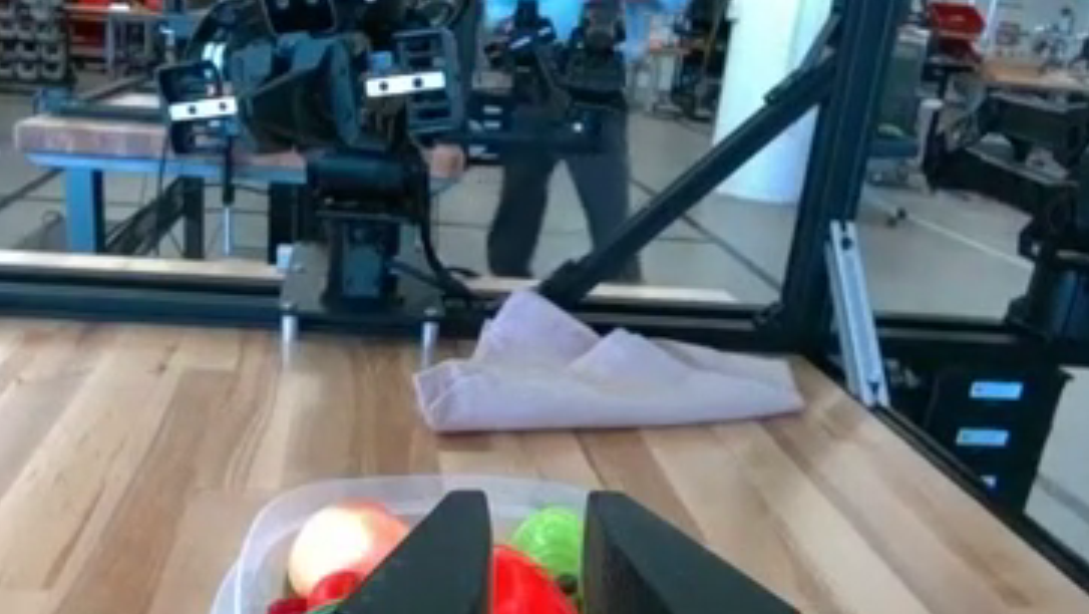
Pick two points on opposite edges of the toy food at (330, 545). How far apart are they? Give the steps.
Actual size ≈ 4.4 cm
Edges: (290, 560), (398, 521)
Apparent size = √((398 - 290)² + (560 - 521)²) = 115 px
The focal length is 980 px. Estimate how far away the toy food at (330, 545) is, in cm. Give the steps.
Distance from the camera = focal length × actual size / apparent size = 980 × 4.4 / 115 = 37.5 cm
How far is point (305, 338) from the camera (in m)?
0.718
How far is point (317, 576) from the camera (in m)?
0.358
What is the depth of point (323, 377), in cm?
65.3
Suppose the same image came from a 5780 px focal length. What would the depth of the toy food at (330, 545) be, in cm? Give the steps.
Distance from the camera = focal length × actual size / apparent size = 5780 × 4.4 / 115 = 221.1 cm
